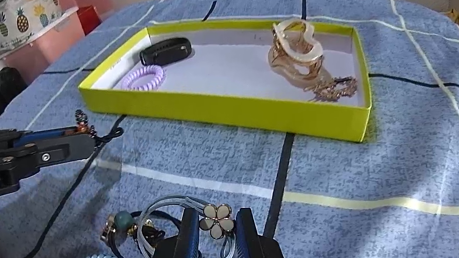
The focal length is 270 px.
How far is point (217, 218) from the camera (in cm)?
12.1
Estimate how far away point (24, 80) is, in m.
1.281
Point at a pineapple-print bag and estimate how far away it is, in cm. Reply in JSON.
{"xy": [28, 4], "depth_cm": 98.5}
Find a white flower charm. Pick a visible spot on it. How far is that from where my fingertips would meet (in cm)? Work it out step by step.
Where the fingertips would meet: pixel (217, 224), depth ~ 12.9 cm
White flower charm: pixel (215, 222), depth ~ 12.0 cm
Ahead = object depth - fingertip depth = 12.0 - 12.9 = -0.9 cm
Right of the fingertips ~ -0.1 cm
Down from the fingertips ~ -0.3 cm
Straight-line distance = sqrt(ahead**2 + right**2 + down**2) = sqrt((-0.9)**2 + (-0.1)**2 + (-0.3)**2) = 1.0 cm
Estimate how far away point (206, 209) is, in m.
0.123
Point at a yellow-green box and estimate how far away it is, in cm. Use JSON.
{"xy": [343, 122], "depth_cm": 17.4}
